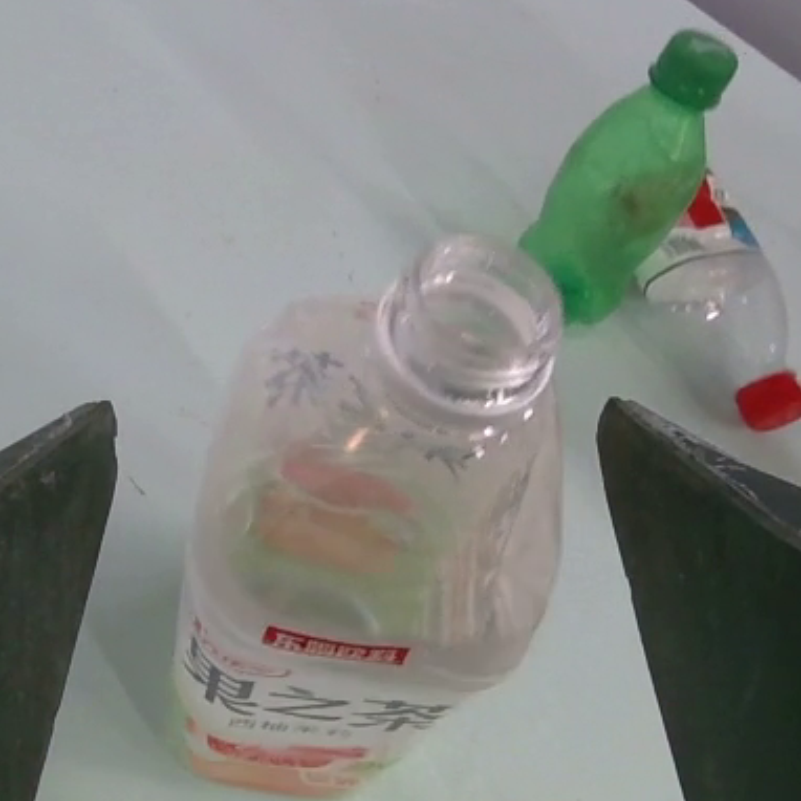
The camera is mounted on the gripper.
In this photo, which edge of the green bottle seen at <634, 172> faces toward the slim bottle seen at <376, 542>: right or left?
Left.
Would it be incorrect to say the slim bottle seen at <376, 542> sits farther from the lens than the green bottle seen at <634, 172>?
Yes.
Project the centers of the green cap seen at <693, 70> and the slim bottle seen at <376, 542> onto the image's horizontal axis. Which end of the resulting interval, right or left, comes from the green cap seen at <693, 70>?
Right.
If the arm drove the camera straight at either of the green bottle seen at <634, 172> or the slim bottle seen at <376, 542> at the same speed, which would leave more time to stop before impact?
The green bottle.
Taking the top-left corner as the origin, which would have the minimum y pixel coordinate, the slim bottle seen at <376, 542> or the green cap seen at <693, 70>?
The green cap.
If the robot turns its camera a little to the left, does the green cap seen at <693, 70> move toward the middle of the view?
No.
